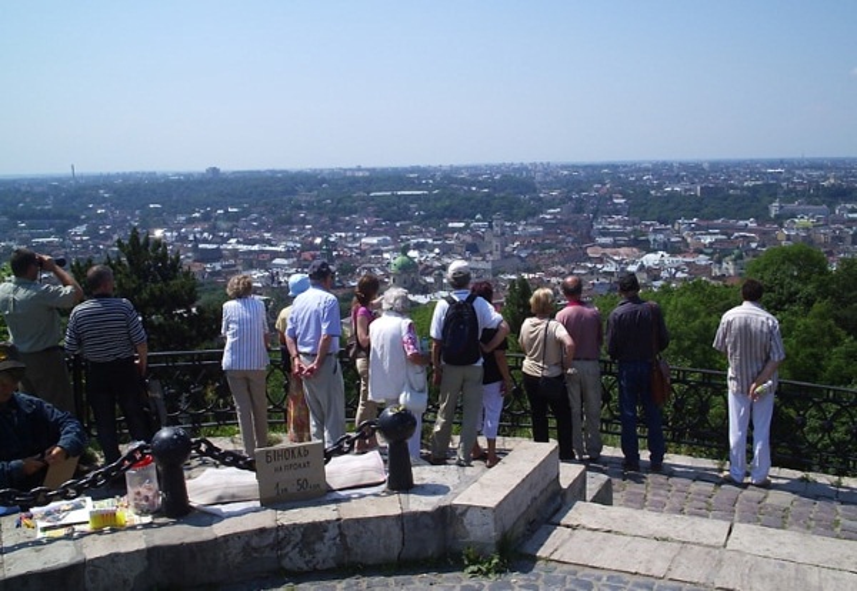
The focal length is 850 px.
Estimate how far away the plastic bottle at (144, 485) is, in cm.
444.1
